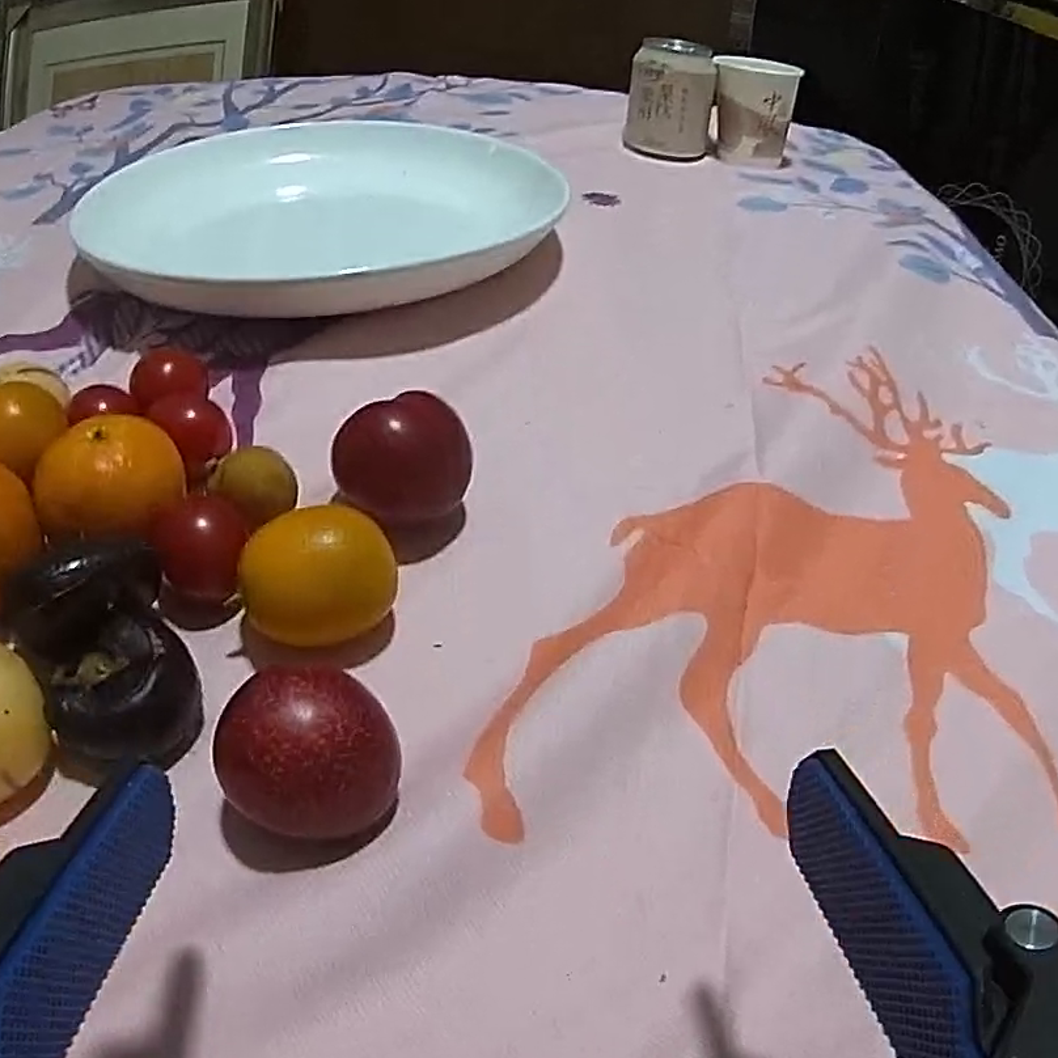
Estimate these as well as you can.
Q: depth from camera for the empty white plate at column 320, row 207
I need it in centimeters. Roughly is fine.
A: Approximately 43 cm.
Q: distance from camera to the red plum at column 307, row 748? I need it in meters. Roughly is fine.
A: That's 0.15 m.
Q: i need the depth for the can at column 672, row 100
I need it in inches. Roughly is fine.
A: Looks like 21 in.
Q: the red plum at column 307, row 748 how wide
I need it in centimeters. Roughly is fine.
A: Something like 4 cm.
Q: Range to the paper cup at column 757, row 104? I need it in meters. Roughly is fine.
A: It's roughly 0.52 m from the lens.
